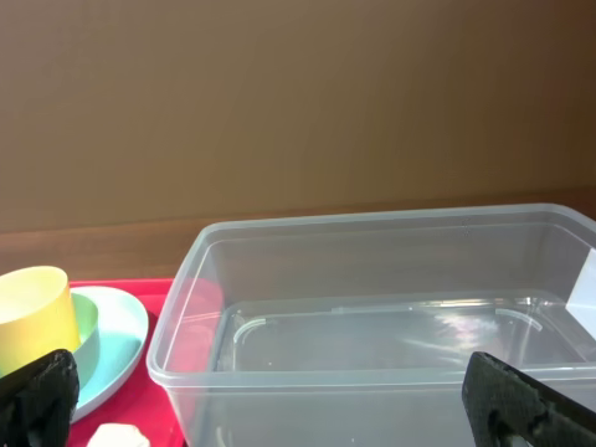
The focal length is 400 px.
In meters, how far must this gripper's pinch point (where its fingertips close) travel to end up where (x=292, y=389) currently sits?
0.113

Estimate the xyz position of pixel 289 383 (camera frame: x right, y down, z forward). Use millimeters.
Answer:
(-4, 78, 197)

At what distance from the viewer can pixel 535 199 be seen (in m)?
0.602

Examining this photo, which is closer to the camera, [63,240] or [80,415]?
[80,415]

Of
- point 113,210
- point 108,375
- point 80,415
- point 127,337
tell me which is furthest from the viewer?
point 113,210

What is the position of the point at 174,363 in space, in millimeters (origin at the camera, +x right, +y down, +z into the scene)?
(-74, 83, 235)

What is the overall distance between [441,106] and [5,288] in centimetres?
54.5

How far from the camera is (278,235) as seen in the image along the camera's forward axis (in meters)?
0.351

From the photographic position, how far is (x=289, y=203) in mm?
619

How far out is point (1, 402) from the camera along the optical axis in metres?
0.066

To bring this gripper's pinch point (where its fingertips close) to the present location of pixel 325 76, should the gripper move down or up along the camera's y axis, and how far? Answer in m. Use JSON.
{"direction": "up", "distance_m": 0.231}

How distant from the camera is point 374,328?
367 mm

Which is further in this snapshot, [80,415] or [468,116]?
[468,116]

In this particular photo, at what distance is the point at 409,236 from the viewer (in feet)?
1.160

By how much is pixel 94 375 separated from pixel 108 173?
35.5cm

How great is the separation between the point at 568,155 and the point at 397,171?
0.243 m

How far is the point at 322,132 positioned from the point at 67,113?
1.182 feet

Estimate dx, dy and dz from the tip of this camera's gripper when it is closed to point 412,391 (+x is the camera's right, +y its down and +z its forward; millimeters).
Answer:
(62, 47, 103)

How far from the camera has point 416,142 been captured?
58.5cm

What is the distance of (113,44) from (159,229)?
0.261 meters

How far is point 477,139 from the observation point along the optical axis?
587 mm

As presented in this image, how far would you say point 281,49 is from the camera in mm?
522

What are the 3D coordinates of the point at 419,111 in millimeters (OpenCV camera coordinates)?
(166, -155, 566)

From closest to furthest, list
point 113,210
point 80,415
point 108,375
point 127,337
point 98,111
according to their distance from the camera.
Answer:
point 80,415
point 108,375
point 127,337
point 98,111
point 113,210

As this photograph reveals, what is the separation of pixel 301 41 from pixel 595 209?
1.480ft

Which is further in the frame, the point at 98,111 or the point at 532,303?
the point at 98,111

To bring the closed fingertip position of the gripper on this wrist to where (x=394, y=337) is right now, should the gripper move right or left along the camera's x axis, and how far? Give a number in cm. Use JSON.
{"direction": "right", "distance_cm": 8.9}
